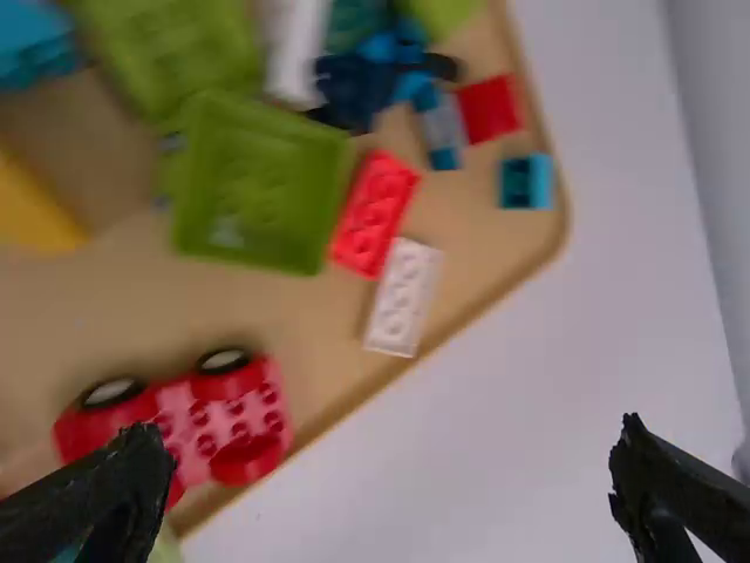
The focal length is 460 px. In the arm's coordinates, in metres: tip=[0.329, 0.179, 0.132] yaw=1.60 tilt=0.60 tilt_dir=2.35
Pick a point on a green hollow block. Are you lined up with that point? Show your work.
Green hollow block: at (259, 178)
Where the gripper would land if lowered vertically: (248, 335)
Error right in the picture ≈ 0.000 m
Error up in the picture ≈ 0.075 m
Picture right, in the arm's axes = (cos(yaw), sin(yaw)) = (cos(1.60), sin(1.60)) = (-0.029, 1.000)
Picture up, in the arm's axes = (-sin(yaw), cos(yaw)) = (-1.000, -0.029)
Move = error right · picture right + error up · picture up = 0.000 · (-0.029, 1.000) + 0.075 · (-1.000, -0.029) = (-0.075, -0.002) m
Target = tip + move = (0.329, 0.179) + (-0.075, -0.002) = (0.254, 0.177) m
Length of the move = √((-0.075)² + (-0.002)²) = 0.075 m
Lined up (within 0.02 m)? 0.075 ≥ 0.02, so no
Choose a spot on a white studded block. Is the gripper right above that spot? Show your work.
White studded block: at (413, 264)
Where the gripper would land if lowered vertically: (248, 335)
Error right in the picture ≈ 0.090 m
Error up in the picture ≈ 0.036 m
Picture right, in the arm's axes = (cos(yaw), sin(yaw)) = (cos(1.60), sin(1.60)) = (-0.029, 1.000)
Picture up, in the arm's axes = (-sin(yaw), cos(yaw)) = (-1.000, -0.029)
Move = error right · picture right + error up · picture up = 0.090 · (-0.029, 1.000) + 0.036 · (-1.000, -0.029) = (-0.039, 0.089) m
Target = tip + move = (0.329, 0.179) + (-0.039, 0.089) = (0.290, 0.268) m
Length of the move = √((-0.039)² + 0.089²) = 0.097 m
Lined up (within 0.02 m)? 0.097 ≥ 0.02, so no
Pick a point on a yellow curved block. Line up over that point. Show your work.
Yellow curved block: at (35, 223)
Where the gripper would land if lowered vertically: (248, 335)
Error right in the picture ≈ -0.084 m
Error up in the picture ≈ 0.054 m
Picture right, in the arm's axes = (cos(yaw), sin(yaw)) = (cos(1.60), sin(1.60)) = (-0.029, 1.000)
Picture up, in the arm's axes = (-sin(yaw), cos(yaw)) = (-1.000, -0.029)
Move = error right · picture right + error up · picture up = -0.084 · (-0.029, 1.000) + 0.054 · (-1.000, -0.029) = (-0.052, -0.086) m
Target = tip + move = (0.329, 0.179) + (-0.052, -0.086) = (0.277, 0.093) m
Length of the move = √((-0.052)² + (-0.086)²) = 0.100 m
Already lined up (within 0.02 m)? 0.100 ≥ 0.02, so no
